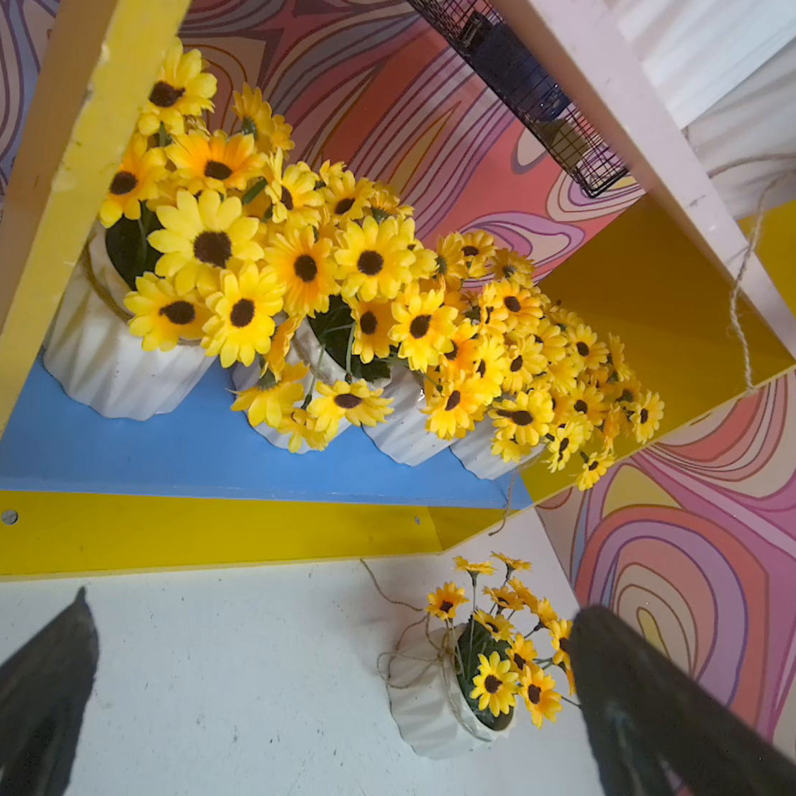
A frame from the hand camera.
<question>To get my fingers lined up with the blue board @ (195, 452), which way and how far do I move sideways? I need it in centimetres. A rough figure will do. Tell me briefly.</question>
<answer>Looks like 8 centimetres left.</answer>
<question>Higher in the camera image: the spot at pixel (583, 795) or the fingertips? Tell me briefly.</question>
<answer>In the camera image, the fingertips appear higher than the spot at pixel (583, 795).</answer>
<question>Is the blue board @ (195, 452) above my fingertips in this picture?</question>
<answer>Yes.</answer>
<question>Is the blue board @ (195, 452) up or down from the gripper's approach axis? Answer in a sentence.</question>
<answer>The gripper should go down.</answer>
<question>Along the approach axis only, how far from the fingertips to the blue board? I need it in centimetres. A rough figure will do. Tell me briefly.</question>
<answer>Roughly 17 centimetres.</answer>
